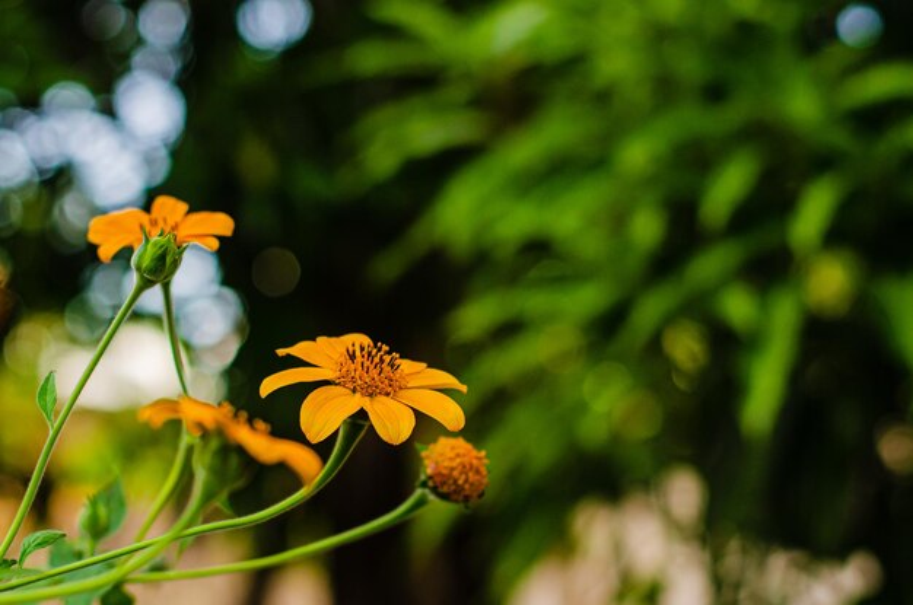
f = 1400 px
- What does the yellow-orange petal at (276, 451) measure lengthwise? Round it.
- Approx. 2 cm.
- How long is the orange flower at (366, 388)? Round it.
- Approx. 4 cm.
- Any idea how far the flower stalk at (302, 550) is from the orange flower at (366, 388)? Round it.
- Approx. 4 cm.
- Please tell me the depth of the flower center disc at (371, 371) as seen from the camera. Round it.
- Approx. 33 cm.
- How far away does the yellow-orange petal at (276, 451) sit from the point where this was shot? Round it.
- Approx. 27 cm.
